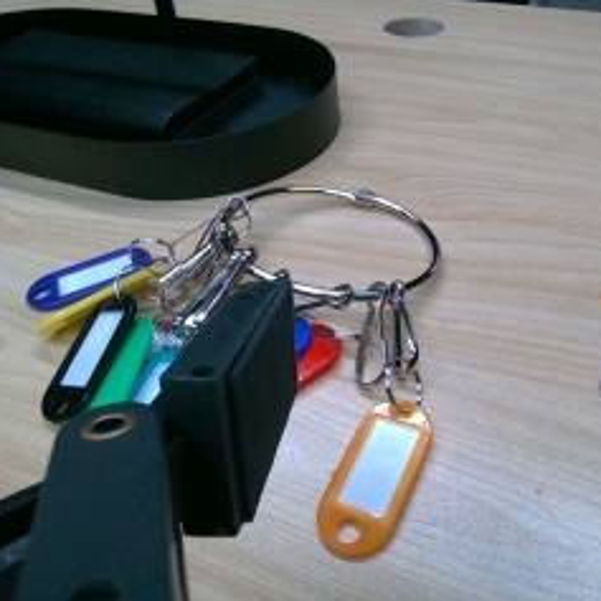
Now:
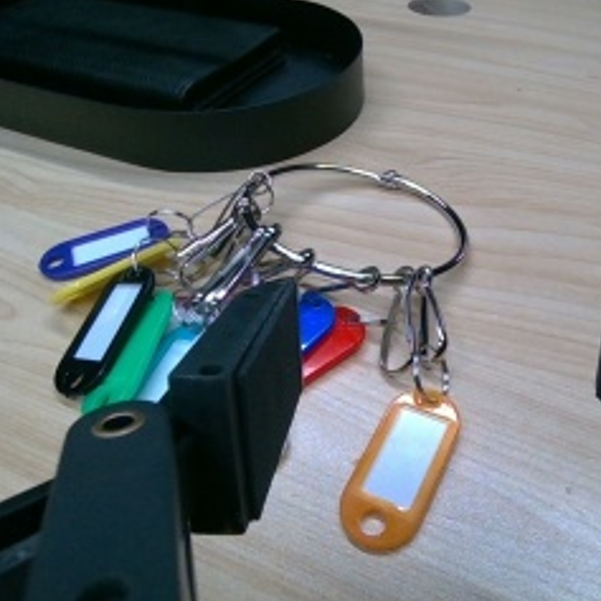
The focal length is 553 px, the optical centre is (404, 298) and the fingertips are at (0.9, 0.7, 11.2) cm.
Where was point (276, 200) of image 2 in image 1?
[254, 223]
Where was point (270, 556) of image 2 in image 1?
[249, 567]
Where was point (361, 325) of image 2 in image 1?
[337, 341]
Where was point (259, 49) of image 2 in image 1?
[237, 78]
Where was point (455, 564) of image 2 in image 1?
[428, 567]
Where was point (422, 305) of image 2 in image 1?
[395, 319]
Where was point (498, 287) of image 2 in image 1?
[470, 298]
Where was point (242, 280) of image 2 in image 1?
[220, 302]
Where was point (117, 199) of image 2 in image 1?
[101, 229]
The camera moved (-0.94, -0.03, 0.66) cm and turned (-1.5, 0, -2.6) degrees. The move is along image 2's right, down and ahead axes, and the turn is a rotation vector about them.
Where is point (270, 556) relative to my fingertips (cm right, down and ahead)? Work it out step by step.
Match in image 1: (249, 567)
Lens distortion: small
Corrected for the turn = (249, 567) rotated by (1.5, 0, 2.6) degrees = (239, 542)
Shift in x = 239 - 270 = -31 px
Pixels from centre = 239 - 404 = -165 px
Depth = (focal length × move right - pixels from centre × move ahead) / shift = (553 × (-0.94) - (-165) × 0.66) / (-31) = (-519.82 - (-108.9)) / (-31) = -410.92 / (-31) = 13.3 cm
Right of the camera = (x - centre x) × depth / focal length = (270 - 404) × 13.3 / 553 = -3.2 cm
Down from the camera = (y - centre y) × depth / focal length = (556 - 298) × 13.3 / 553 = 6.2 cm
Offset = (right, down, depth) - fingertips = (-3.2, 6.2, 13.3) - (0.9, 0.7, 11.2) = (-4.1, 5.5, 2.1) cm
Between the fingers? no
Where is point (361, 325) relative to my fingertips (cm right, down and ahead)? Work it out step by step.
Match in image 1: (337, 341)
Lens distortion: small
Corrected for the turn = (337, 341) rotated by (1.5, 0, 2.6) degrees = (336, 323)
Shift in x = 336 - 361 = -25 px
Pixels from centre = 336 - 404 = -68 px
Depth = (focal length × move right - pixels from centre × move ahead) / shift = (553 × (-0.94) - (-68) × 0.66) / (-25) = (-519.82 - (-44.88)) / (-25) = -474.94 / (-25) = 19.0 cm
Right of the camera = (x - centre x) × depth / focal length = (361 - 404) × 19.0 / 553 = -1.5 cm
Down from the camera = (y - centre y) × depth / focal length = (325 - 298) × 19.0 / 553 = 0.9 cm
Offset = (right, down, depth) - fingertips = (-1.5, 0.9, 19.0) - (0.9, 0.7, 11.2) = (-2.4, 0.2, 7.8) cm
Between the fingers? no
